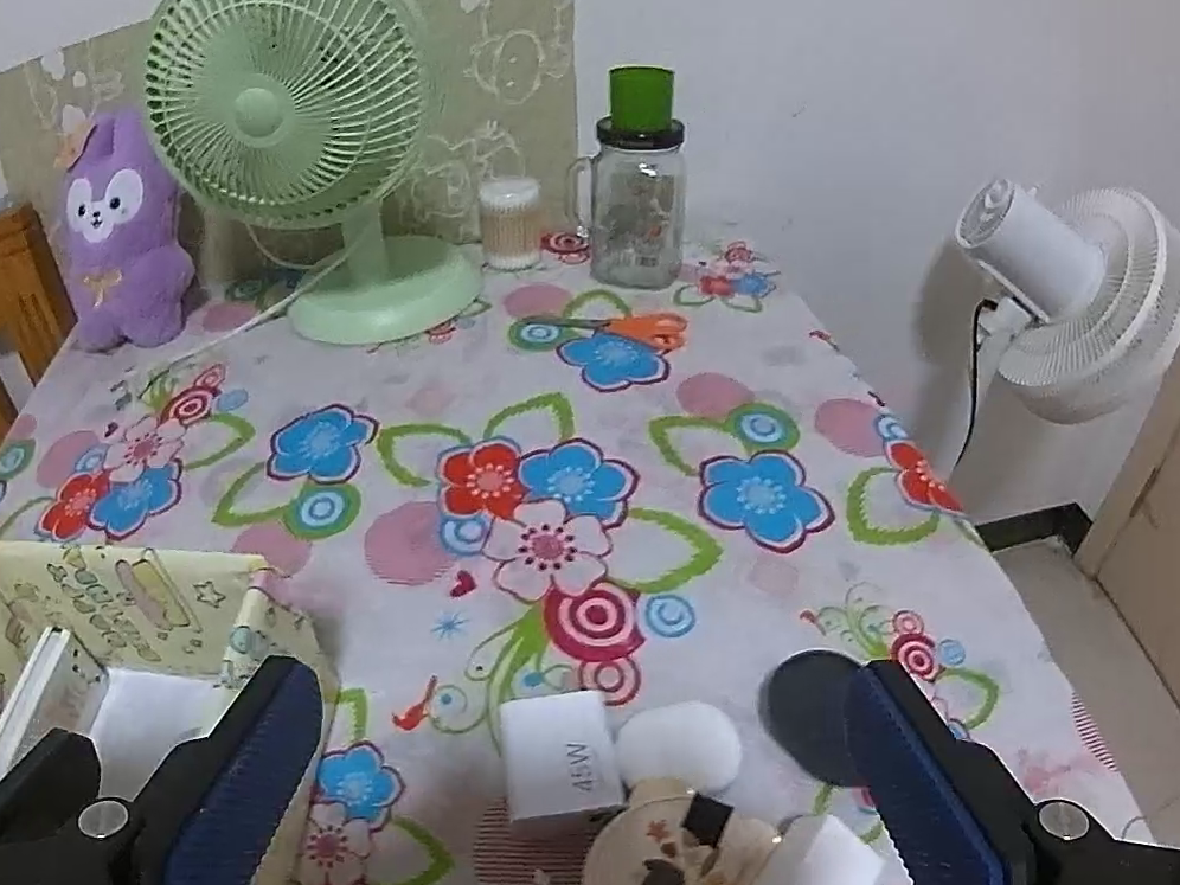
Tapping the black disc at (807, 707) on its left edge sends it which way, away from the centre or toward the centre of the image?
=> away from the centre
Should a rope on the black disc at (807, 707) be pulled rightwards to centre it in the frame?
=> no
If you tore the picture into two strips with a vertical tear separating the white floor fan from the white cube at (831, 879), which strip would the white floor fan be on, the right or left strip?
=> right
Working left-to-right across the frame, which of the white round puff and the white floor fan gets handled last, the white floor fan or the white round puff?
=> the white floor fan
